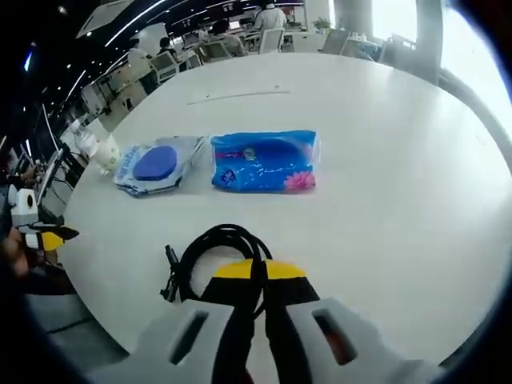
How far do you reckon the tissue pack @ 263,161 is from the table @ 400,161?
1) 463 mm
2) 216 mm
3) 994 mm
2
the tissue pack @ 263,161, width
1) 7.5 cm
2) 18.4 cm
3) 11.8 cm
1
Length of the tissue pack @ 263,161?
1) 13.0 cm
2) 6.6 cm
1
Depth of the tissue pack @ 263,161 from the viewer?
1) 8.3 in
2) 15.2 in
1
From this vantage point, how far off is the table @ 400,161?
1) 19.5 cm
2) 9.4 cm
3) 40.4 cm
1
